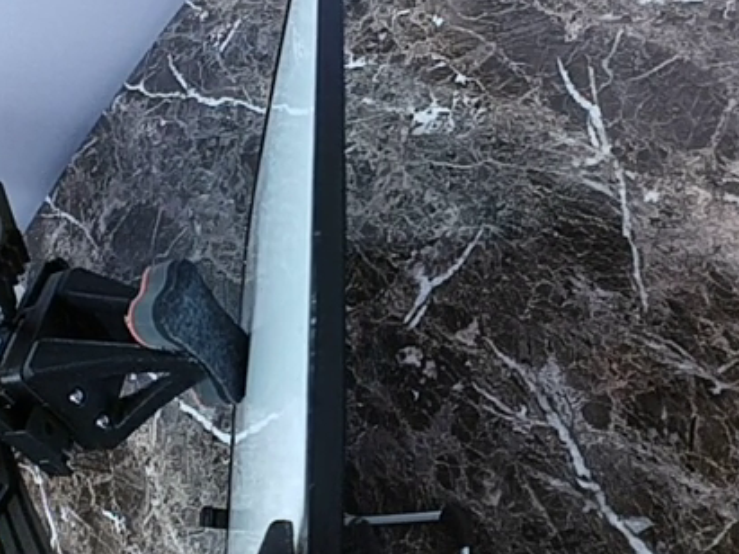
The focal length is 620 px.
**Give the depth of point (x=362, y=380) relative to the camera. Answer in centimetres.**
Roughly 35.9 centimetres

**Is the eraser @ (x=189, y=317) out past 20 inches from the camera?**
Nope

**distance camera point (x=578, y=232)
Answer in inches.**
Roughly 12.7 inches

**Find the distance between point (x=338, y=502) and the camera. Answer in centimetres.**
Roughly 8.7 centimetres

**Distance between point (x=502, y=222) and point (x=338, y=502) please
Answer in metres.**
Roughly 0.280 metres

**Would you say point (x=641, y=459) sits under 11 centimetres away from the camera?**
Nope

